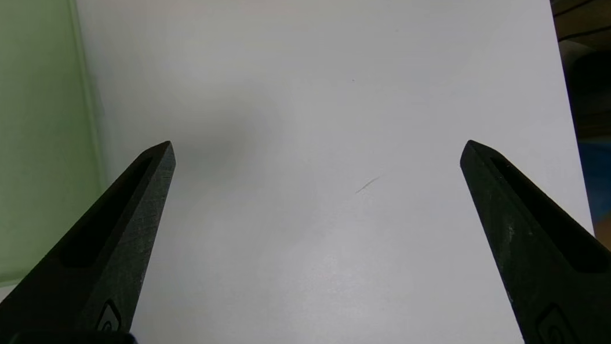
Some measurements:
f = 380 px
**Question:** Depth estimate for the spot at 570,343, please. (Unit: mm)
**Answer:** 73 mm

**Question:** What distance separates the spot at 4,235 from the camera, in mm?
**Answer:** 258 mm

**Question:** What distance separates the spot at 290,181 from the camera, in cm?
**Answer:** 29.9 cm

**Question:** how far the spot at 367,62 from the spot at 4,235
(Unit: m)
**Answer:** 0.308 m

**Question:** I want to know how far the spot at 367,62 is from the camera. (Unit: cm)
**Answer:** 31.7 cm

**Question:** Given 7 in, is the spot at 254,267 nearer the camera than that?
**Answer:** No

